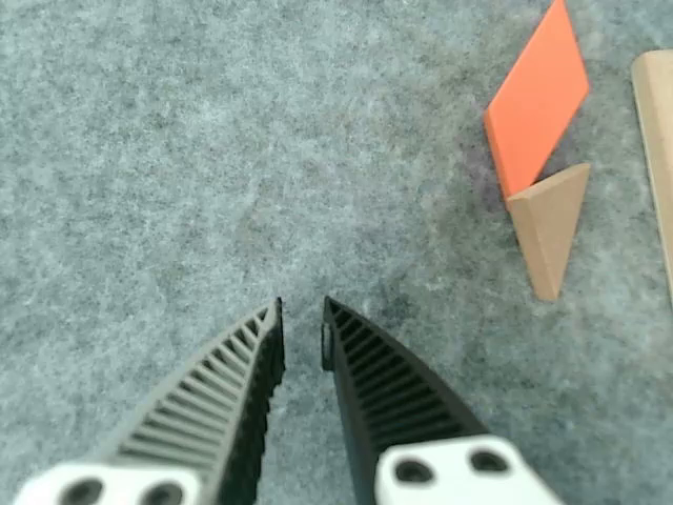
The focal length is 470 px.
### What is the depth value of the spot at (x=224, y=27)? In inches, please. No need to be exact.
around 6 inches

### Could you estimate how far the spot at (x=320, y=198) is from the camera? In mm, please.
around 157 millimeters

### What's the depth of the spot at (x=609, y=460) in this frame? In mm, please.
around 142 millimeters

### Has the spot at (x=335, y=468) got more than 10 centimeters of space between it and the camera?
yes

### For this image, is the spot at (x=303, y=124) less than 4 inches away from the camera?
no

